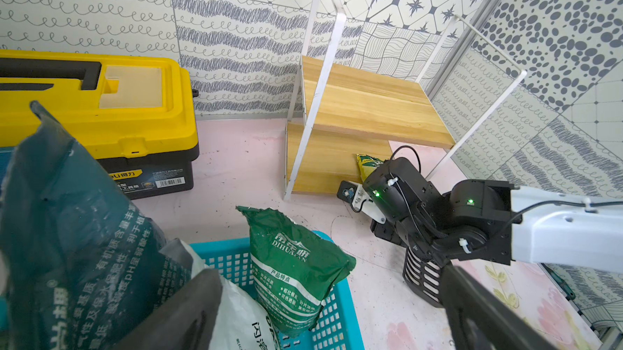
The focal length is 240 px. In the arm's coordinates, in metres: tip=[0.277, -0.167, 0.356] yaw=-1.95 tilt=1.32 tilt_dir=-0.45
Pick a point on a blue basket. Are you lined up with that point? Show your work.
Blue basket: at (338, 328)
Where the gripper would land if lowered straight down: below the image
Gap right in the image ≈ 0.078 m
Gap up in the image ≈ 0.043 m
Image right, in the arm's axes = (cos(yaw), sin(yaw)) = (cos(-1.95), sin(-1.95)) = (-0.370, -0.929)
Image up, in the arm's axes = (-sin(yaw), cos(yaw)) = (0.929, -0.370)
Move = gap right × image right + gap up × image up = 0.078 × (-0.370, -0.929) + 0.043 × (0.929, -0.370) = (0.011, -0.088) m
Target = tip + move = (0.277, -0.167) + (0.011, -0.088) = (0.288, -0.255) m
Length of the move = √(0.011² + (-0.088)²) = 0.089 m
Lined up (within 0.02 m)? 0.089 ≥ 0.02, so no
